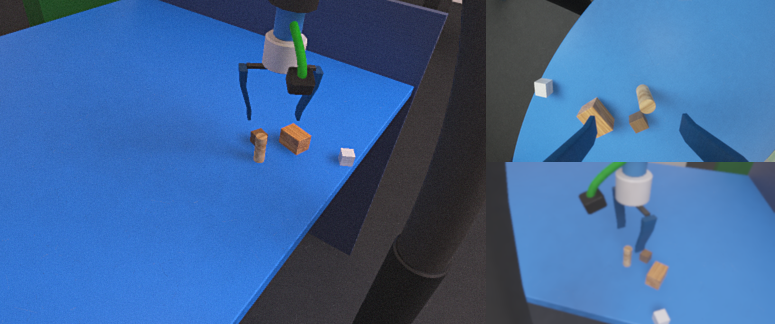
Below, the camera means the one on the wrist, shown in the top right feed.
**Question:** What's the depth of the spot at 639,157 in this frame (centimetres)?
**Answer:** 29.2 cm.

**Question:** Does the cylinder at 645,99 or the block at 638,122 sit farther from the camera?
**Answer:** The block.

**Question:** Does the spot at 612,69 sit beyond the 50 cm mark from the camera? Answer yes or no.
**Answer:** No.

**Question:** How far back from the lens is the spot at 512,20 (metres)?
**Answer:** 0.828 m.

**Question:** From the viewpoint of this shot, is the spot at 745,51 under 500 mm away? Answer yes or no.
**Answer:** Yes.

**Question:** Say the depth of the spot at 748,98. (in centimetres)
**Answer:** 25.7 cm.

